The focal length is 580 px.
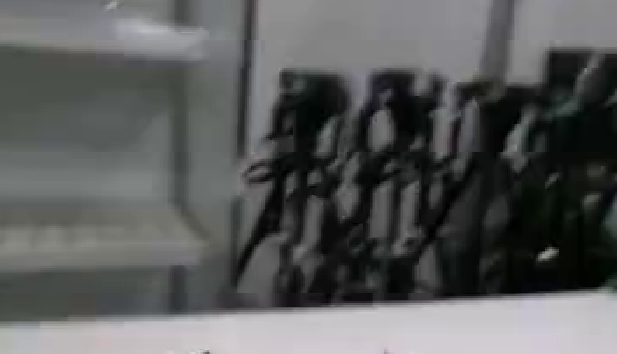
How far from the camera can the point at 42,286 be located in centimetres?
125.6

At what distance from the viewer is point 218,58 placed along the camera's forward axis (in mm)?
1042

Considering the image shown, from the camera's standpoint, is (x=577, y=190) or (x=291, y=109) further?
(x=577, y=190)

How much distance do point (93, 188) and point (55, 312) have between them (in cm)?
30.1

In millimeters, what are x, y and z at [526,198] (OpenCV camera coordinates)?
(549, 59, 1506)

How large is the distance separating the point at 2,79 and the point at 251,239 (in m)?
0.656

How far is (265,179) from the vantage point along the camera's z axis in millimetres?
1369

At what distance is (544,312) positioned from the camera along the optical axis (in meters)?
0.708

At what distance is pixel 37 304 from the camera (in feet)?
4.117

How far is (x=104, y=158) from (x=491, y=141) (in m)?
0.952

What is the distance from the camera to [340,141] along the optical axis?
45.48 inches

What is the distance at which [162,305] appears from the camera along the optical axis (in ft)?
4.506

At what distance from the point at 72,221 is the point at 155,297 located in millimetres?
336

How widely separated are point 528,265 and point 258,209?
67.0cm

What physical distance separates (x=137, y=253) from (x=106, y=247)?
55 millimetres

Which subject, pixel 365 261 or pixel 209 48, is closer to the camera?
pixel 209 48

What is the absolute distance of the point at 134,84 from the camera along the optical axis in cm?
130.7

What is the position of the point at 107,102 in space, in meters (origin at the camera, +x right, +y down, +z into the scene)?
(-0.452, -0.167, 1.289)

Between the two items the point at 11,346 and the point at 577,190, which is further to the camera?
the point at 577,190

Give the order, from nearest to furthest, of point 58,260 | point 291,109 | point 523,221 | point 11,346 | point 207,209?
point 11,346 < point 58,260 < point 207,209 < point 291,109 < point 523,221

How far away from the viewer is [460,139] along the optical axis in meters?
1.663

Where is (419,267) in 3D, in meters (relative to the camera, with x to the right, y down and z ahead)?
(0.303, 0.250, 1.602)

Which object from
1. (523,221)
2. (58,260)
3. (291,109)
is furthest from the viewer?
(523,221)
